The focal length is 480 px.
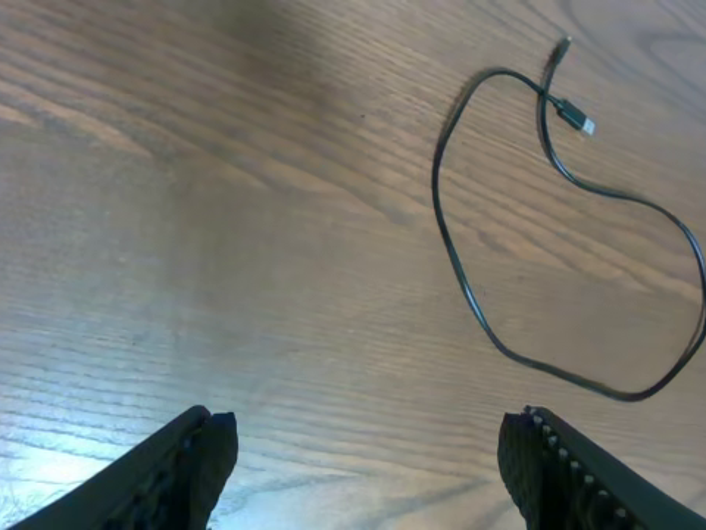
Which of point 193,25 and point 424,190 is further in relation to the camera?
point 424,190

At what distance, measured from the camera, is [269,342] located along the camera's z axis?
31.5cm

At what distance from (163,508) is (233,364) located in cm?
23.5

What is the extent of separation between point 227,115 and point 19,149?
117mm

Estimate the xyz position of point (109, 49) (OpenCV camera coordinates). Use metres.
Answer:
(-0.146, -0.130, 0.290)

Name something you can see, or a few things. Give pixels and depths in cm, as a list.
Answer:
- small plug (586,124): 42.4 cm

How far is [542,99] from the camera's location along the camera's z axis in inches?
16.07

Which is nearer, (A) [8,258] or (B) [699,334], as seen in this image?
(A) [8,258]

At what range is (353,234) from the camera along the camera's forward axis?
0.340 m

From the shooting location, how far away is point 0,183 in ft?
0.878

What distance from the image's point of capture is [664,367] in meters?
0.447

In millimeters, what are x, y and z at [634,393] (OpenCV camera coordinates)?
(262, 120, 432)

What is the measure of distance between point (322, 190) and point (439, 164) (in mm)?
96

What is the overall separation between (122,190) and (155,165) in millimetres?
24

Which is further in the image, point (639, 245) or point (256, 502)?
point (639, 245)

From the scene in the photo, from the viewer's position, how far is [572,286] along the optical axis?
0.411 m

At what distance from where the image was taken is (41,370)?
0.270m

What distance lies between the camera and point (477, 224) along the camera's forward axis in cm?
37.8
